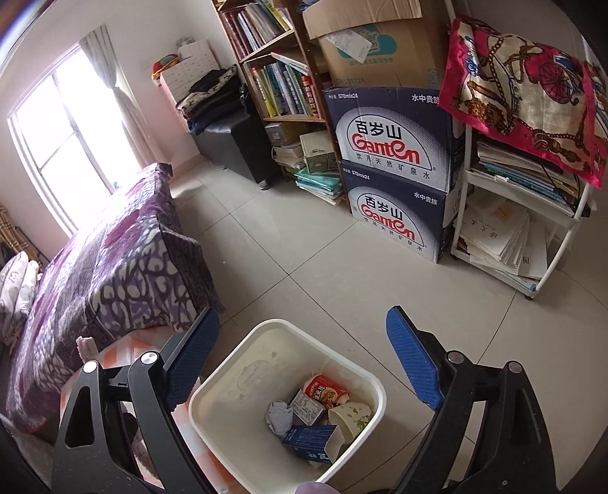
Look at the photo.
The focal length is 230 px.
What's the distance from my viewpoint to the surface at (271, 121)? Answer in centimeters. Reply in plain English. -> The surface at (271, 121) appears at a camera distance of 97.1 cm.
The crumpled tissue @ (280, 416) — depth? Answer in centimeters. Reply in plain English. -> The crumpled tissue @ (280, 416) sits 39.7 cm from the camera.
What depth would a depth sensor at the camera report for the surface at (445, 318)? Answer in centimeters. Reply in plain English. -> The surface at (445, 318) appears at a camera distance of 49.7 cm.
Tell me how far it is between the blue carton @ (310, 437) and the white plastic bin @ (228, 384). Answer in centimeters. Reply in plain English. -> The blue carton @ (310, 437) and the white plastic bin @ (228, 384) are 19.0 cm apart.
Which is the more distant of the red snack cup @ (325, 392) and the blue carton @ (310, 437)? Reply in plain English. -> Looking at the red snack cup @ (325, 392) and the blue carton @ (310, 437), the one further back is the red snack cup.
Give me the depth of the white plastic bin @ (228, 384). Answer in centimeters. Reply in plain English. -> Along the camera's viewing axis, the white plastic bin @ (228, 384) is 31.5 cm out.
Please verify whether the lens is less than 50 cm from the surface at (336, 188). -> nope
